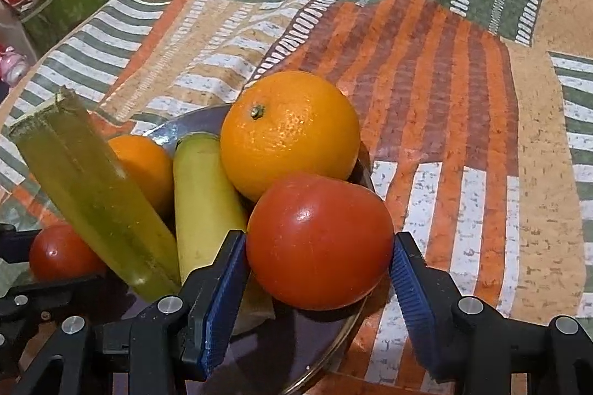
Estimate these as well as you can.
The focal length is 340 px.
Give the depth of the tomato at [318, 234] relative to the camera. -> 4.0 inches.
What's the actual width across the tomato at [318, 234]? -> 1.9 inches.
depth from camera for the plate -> 4.6 inches.
